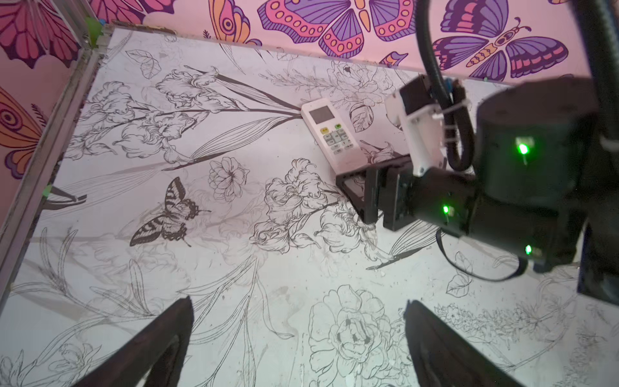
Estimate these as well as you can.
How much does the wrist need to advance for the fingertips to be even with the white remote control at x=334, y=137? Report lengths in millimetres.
Around 278 millimetres
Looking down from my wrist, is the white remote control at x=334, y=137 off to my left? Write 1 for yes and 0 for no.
0
